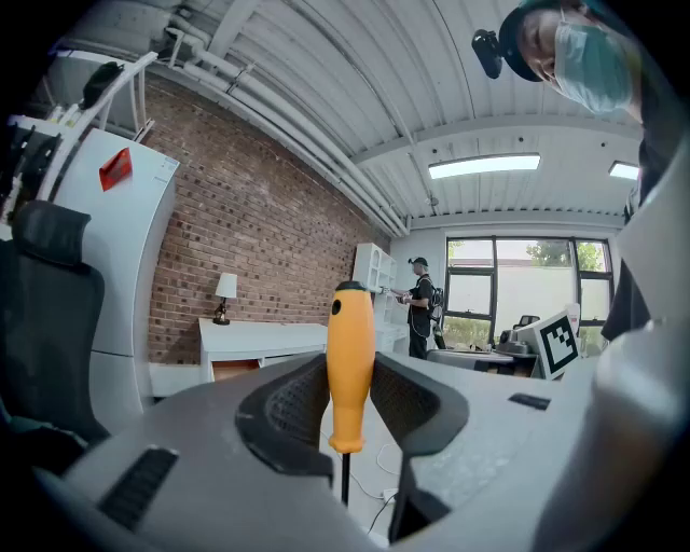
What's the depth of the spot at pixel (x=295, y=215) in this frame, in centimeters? ~167.0 centimeters
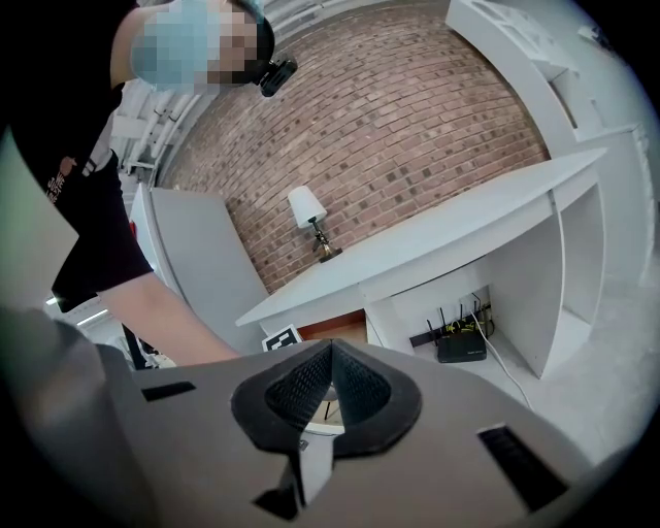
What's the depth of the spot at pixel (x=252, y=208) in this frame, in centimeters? ~97.5 centimeters
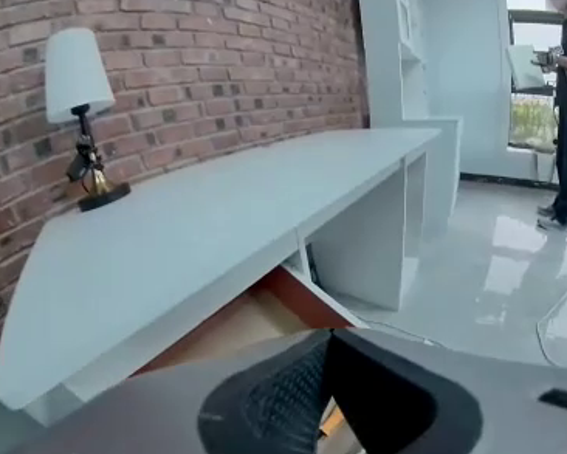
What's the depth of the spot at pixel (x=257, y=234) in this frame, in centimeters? ~23.6 centimeters
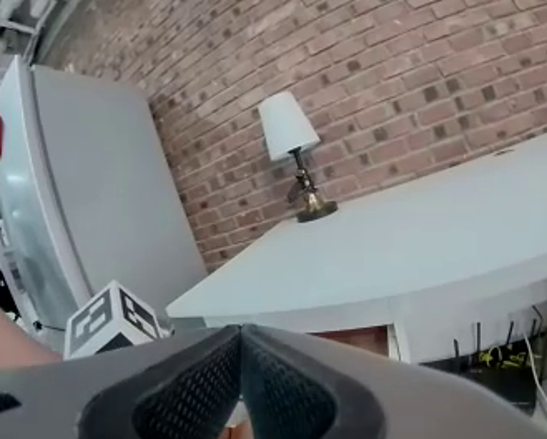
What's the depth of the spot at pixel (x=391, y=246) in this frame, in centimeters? ~36.4 centimeters
